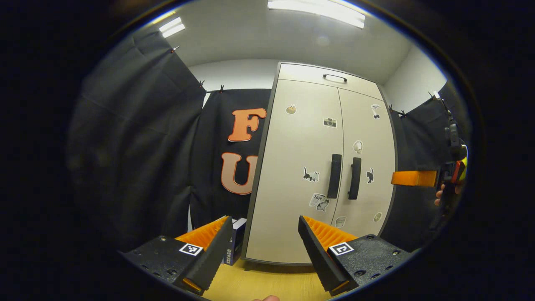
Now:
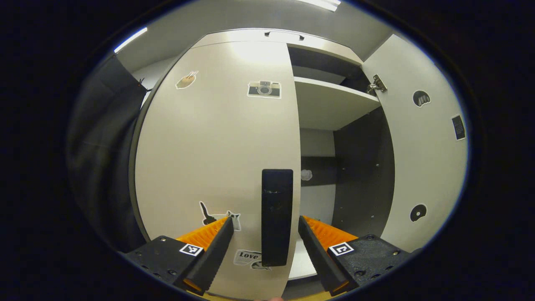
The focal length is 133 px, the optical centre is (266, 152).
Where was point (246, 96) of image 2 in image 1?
[323, 125]
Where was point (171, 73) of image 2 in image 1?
[276, 100]
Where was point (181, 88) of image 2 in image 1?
[289, 113]
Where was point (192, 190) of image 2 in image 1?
[300, 162]
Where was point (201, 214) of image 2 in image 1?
[302, 173]
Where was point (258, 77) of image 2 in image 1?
[327, 115]
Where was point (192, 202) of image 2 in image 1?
[299, 167]
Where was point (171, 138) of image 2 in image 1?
[290, 139]
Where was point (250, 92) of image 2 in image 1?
[325, 123]
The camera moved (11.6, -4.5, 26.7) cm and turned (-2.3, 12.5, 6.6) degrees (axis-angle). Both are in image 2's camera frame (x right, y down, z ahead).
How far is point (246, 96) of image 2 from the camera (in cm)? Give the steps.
In image 1: (323, 125)
Lens distortion: too large to triangulate
Estimated depth ≈ 17.7 cm
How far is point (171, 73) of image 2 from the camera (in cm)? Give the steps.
In image 1: (276, 100)
Lens distortion: too large to triangulate
Estimated depth ≈ 18.4 cm
